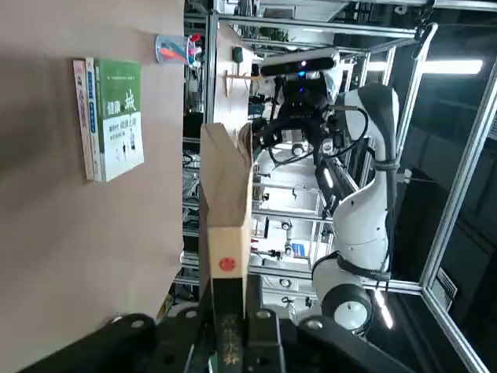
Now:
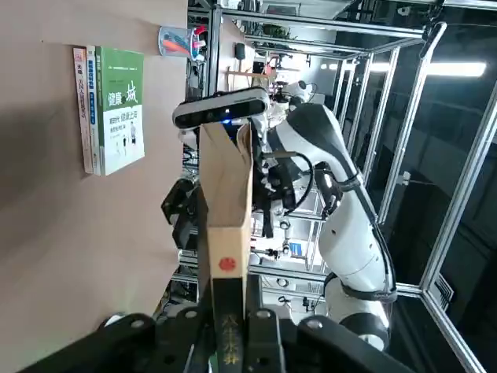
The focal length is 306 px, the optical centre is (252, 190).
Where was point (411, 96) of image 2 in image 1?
[408, 94]
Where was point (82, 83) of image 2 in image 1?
[82, 94]
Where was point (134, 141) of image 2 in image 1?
[133, 147]
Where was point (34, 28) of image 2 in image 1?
[36, 44]
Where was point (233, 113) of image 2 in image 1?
moved
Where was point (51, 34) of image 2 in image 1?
[52, 48]
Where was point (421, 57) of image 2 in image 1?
[414, 58]
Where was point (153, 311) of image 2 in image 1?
[156, 313]
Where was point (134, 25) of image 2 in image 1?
[132, 35]
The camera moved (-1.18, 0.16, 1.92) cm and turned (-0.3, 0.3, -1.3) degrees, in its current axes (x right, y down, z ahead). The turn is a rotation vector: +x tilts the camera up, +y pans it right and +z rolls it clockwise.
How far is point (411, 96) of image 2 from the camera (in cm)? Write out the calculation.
Same point in image 1: (408, 94)
Lens distortion: small
Without the rotation = (408, 94) rotated by (0.3, -0.3, 1.3) degrees = (408, 96)
Parallax in x = 408 − 411 = -3 px, too small to triangulate
Depth by eye ≈ 179.1 cm
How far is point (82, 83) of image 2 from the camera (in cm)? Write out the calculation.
Same point in image 1: (82, 94)
Lens distortion: small
Without the rotation = (82, 94) rotated by (0.3, -0.3, 1.3) degrees = (82, 88)
Parallax in y = 88 − 83 = 5 px, too small to triangulate
Depth by eye ≈ 53.9 cm
